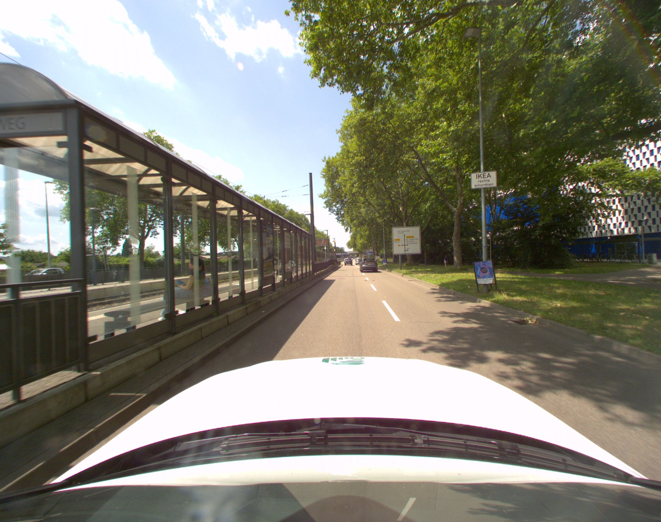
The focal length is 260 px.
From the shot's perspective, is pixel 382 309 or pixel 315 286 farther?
pixel 315 286

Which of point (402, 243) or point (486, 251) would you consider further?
point (486, 251)

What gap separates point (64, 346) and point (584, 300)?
10363 mm

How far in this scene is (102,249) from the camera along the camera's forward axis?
36485 millimetres

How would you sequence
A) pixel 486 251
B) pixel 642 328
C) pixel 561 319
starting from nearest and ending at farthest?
1. pixel 642 328
2. pixel 561 319
3. pixel 486 251

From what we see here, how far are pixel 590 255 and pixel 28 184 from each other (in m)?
52.4

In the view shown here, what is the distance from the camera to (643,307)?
5821mm

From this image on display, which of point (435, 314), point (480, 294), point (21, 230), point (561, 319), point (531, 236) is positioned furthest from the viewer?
point (531, 236)

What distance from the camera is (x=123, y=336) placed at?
3.45 metres

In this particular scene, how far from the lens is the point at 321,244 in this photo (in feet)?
115

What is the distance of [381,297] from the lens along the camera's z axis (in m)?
10.1

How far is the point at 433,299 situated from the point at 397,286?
464 centimetres

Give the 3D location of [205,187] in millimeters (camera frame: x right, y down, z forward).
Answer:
(-2504, -1462, 5395)

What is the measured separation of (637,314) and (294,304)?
826 cm

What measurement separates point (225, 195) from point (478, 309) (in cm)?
745

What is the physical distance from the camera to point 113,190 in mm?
5382

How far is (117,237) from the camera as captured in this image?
32.1 m

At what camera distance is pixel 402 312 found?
7261mm

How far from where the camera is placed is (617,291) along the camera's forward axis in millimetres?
8467

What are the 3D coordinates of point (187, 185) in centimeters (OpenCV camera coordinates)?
(-255, -135, 482)

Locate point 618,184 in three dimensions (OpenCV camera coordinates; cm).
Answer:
(2205, -581, 1935)

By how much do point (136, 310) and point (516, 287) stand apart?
11.9 m

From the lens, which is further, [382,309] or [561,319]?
[382,309]
